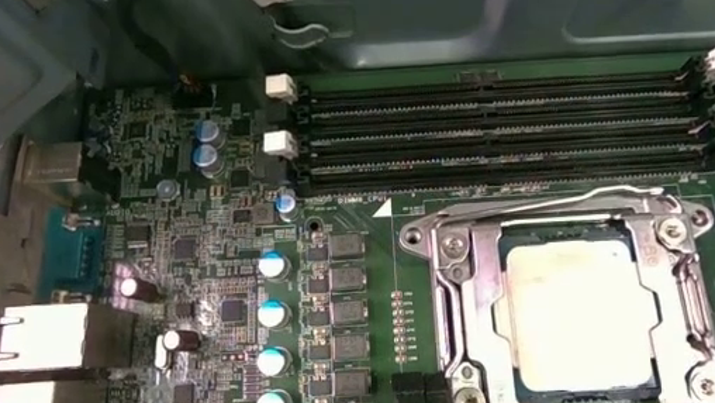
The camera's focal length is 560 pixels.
* **the flat silver cpu width estimate (centimetres):** 4.4
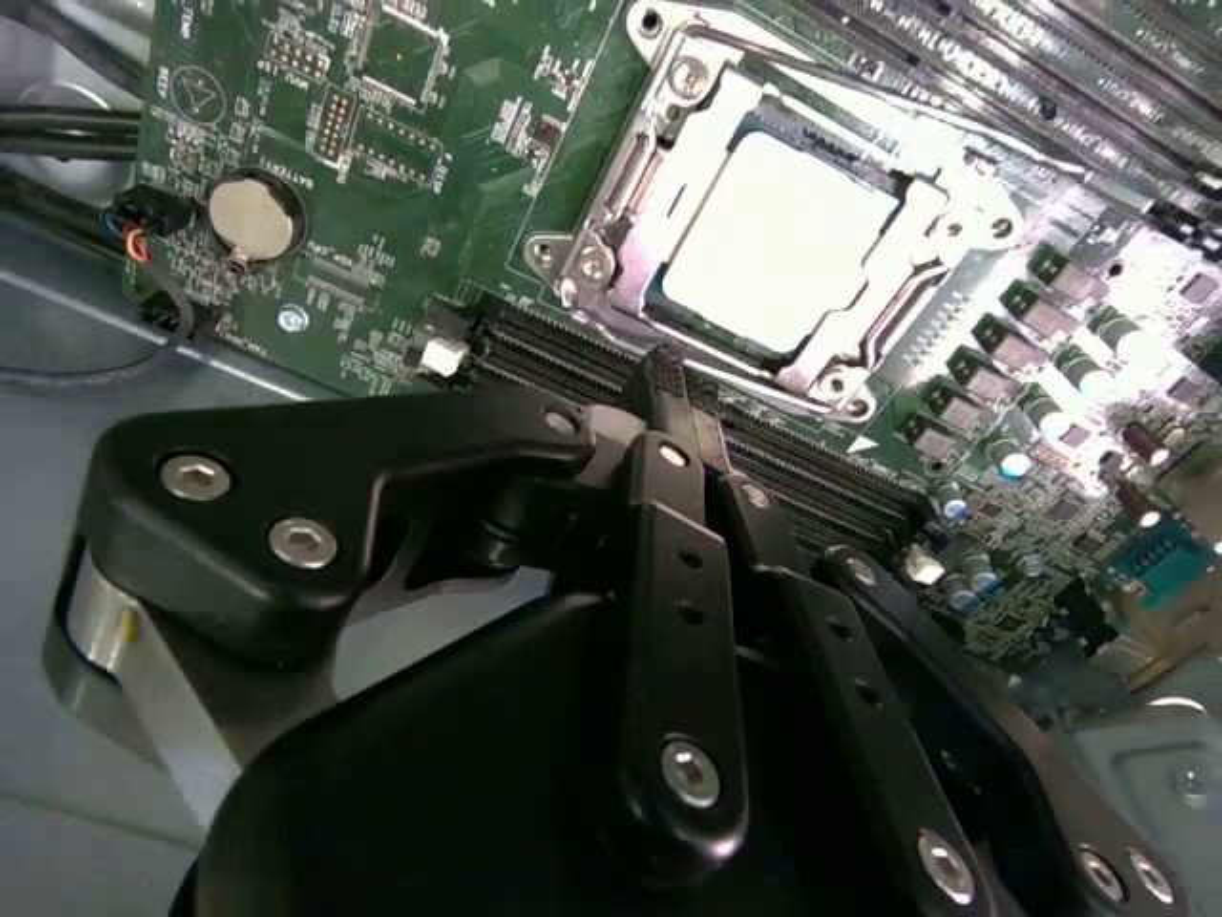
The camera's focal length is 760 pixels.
* **the round coin cell battery width estimate (centimetres):** 2.3
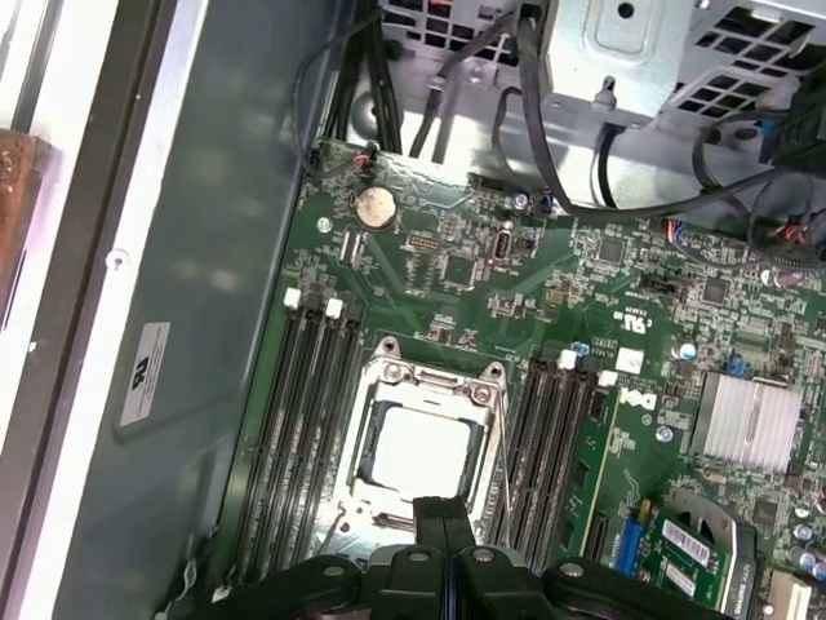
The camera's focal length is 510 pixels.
* **the finned silver heat sink width estimate (centimetres):** 4.7
